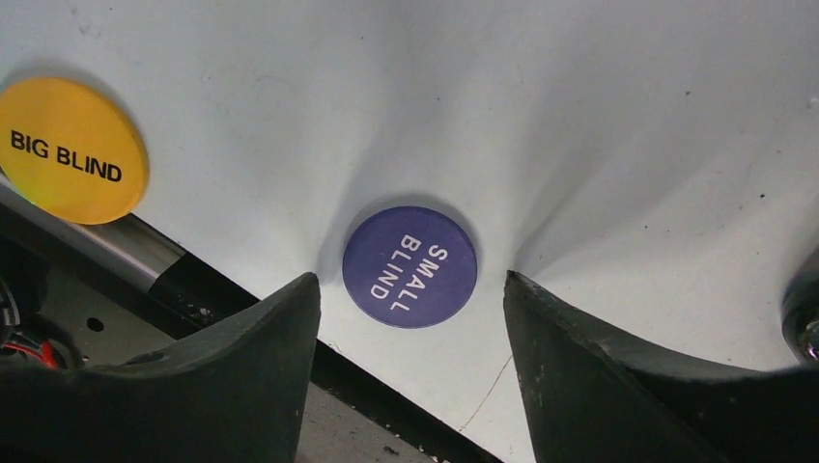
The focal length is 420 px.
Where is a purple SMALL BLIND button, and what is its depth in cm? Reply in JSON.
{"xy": [409, 267], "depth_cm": 14.7}
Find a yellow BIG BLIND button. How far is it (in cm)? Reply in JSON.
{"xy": [70, 149], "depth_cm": 13.3}
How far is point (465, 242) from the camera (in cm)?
14.2
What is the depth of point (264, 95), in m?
0.127
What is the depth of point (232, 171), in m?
0.137
